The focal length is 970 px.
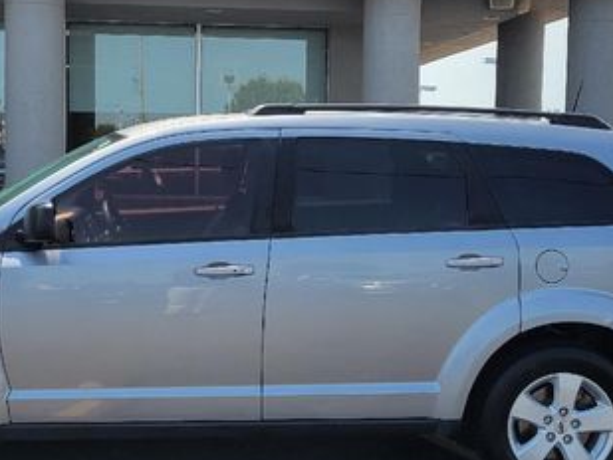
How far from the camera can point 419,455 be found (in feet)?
18.1

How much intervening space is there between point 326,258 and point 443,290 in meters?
0.58

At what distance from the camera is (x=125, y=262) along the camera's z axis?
4471mm

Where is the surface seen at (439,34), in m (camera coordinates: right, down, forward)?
(2.19, -3.24, 16.09)

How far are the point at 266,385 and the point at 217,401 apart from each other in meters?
0.24

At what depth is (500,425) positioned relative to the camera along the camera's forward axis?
4733mm

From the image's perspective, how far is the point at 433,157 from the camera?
4.87m

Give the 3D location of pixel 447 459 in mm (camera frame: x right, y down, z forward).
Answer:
(775, 1265, 5472)

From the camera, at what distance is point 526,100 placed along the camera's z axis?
15.3m

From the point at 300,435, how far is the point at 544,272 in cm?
141

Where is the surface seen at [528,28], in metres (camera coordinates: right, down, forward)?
(3.42, -3.11, 15.09)

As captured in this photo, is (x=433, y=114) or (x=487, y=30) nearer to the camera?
(x=433, y=114)

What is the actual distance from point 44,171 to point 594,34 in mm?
8683

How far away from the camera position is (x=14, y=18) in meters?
10.9

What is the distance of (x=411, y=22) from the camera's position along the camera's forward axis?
11.6 metres

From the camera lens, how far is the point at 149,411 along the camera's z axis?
4534 millimetres

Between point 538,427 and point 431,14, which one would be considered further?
point 431,14

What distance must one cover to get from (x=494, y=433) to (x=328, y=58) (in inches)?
415

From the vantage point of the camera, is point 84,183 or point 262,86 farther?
point 262,86

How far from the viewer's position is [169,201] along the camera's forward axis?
186 inches

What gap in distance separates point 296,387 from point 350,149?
1190 millimetres
